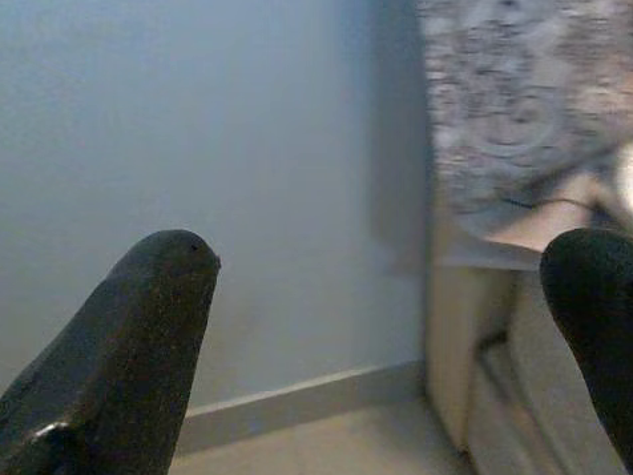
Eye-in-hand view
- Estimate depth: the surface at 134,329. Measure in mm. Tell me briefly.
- Estimated at 71 mm.
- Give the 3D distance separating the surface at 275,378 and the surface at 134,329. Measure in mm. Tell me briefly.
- About 821 mm.
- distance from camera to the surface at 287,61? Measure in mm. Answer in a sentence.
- It's 583 mm away.
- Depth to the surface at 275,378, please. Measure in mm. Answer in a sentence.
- I'd estimate 864 mm.
